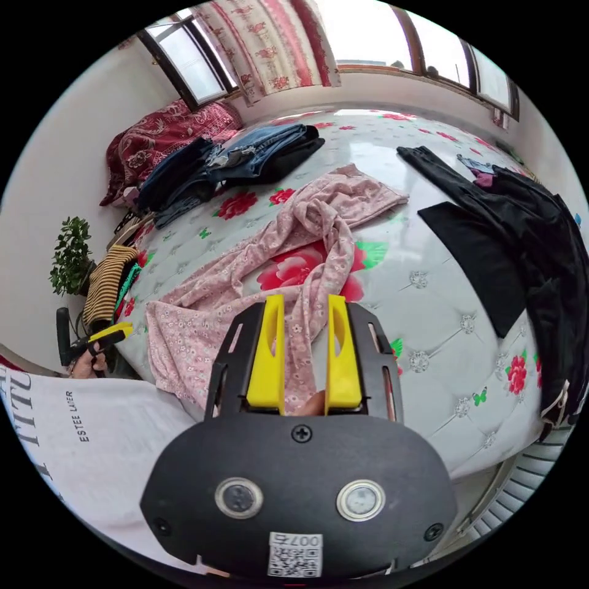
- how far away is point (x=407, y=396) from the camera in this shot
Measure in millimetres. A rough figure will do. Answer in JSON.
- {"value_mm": 204}
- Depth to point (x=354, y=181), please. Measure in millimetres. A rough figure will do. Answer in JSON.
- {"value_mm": 370}
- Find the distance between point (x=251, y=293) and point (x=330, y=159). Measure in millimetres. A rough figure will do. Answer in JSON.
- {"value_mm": 546}
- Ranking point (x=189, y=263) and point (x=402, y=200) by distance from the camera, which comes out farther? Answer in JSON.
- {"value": "point (x=189, y=263)"}
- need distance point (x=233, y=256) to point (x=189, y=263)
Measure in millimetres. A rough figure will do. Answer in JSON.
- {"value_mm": 191}
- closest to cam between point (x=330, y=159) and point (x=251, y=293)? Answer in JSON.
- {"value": "point (x=251, y=293)"}
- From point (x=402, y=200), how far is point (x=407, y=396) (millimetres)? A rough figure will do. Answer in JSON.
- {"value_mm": 415}
